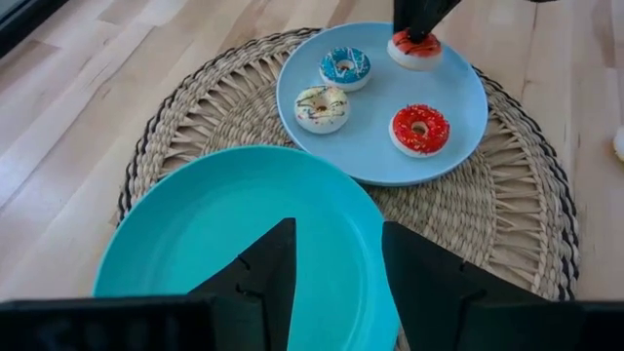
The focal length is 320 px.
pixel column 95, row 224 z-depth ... 25.4 cm.
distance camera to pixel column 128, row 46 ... 35.0 cm.
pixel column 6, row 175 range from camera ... 27.5 cm.
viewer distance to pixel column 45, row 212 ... 25.9 cm.
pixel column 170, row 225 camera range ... 23.8 cm.
